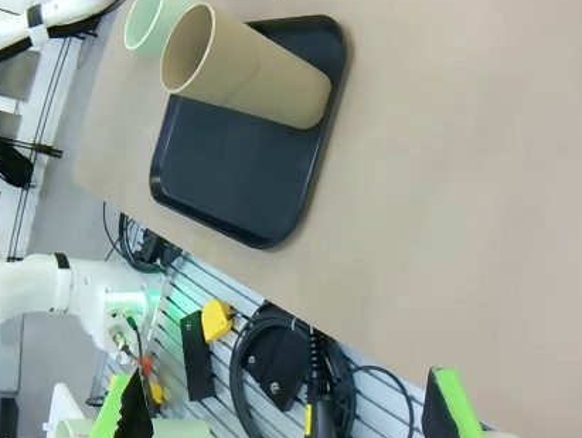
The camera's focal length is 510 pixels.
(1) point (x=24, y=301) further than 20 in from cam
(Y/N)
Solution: Y
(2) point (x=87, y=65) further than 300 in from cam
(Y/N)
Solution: N
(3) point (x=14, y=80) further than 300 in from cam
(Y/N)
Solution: N
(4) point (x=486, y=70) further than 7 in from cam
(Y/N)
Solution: Y
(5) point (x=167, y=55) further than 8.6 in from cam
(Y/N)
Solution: Y
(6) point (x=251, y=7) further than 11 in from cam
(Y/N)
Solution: Y
